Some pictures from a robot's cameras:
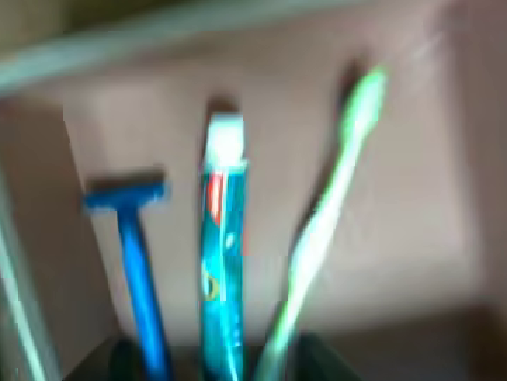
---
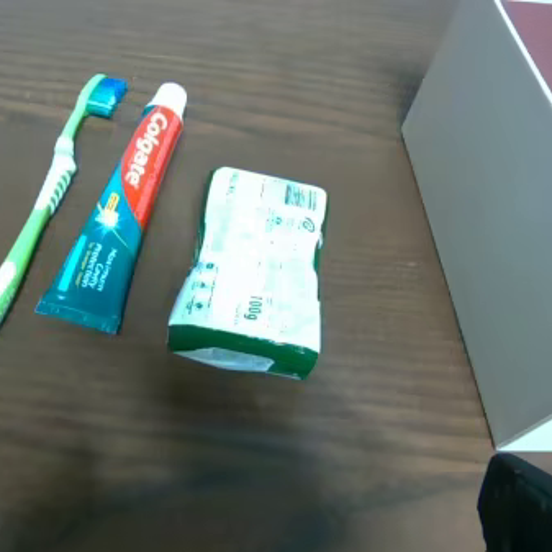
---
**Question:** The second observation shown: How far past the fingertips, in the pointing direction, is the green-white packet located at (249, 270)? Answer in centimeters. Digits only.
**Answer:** 11.9

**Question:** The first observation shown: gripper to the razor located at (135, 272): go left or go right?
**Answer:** left

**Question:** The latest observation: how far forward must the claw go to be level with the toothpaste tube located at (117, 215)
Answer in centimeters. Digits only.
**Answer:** 15.5

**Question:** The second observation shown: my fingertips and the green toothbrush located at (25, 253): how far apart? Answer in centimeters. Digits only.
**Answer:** 16.6

